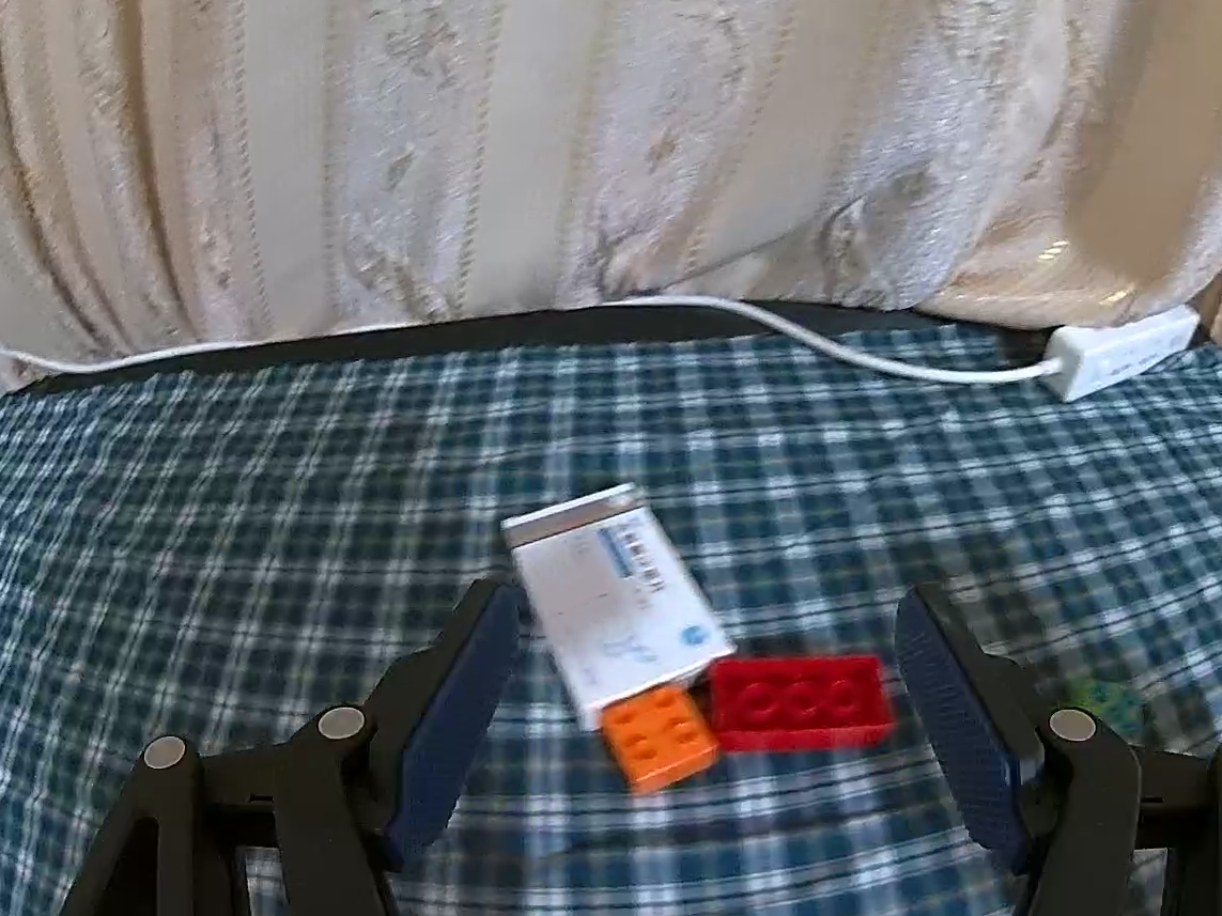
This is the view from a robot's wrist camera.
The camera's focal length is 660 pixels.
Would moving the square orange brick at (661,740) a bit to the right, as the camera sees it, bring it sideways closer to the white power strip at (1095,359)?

yes

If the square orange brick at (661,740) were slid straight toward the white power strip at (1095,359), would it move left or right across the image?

right

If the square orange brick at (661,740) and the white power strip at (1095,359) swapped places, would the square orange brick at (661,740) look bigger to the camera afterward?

no

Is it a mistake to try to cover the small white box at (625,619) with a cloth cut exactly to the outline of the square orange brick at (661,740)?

yes

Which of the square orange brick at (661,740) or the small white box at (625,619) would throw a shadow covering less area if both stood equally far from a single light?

the square orange brick

